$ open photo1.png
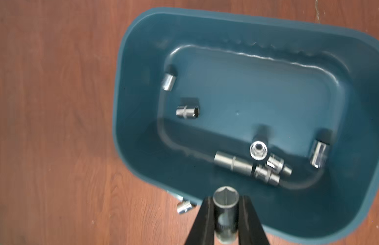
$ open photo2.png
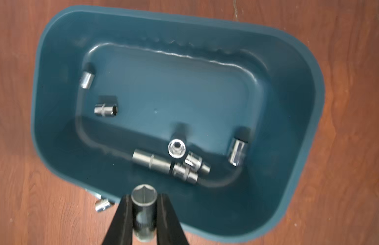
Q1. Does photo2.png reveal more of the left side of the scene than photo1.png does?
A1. no

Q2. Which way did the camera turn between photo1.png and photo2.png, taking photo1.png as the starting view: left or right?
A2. right

